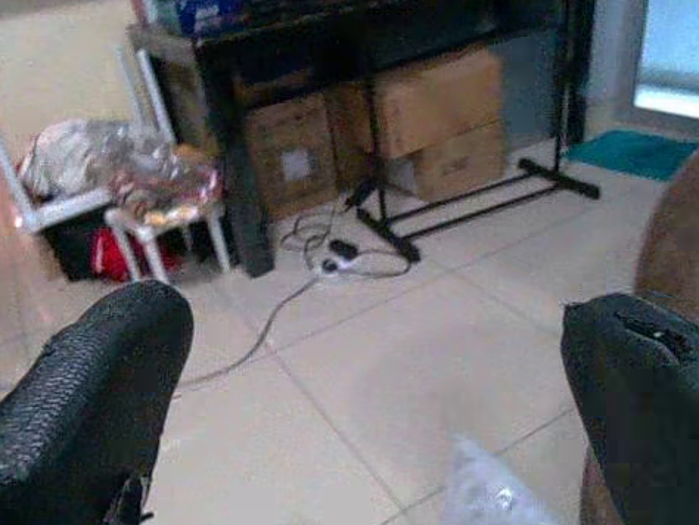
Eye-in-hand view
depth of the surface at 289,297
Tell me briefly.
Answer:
Roughly 1.629 m.
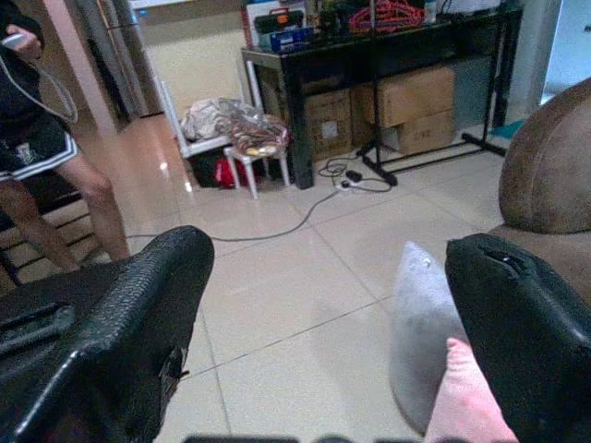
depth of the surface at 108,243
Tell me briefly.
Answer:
Roughly 1.368 m.
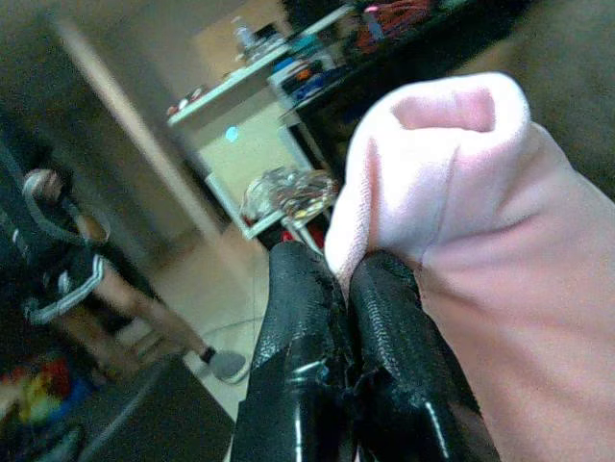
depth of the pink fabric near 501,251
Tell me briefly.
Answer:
Roughly 0.100 m.
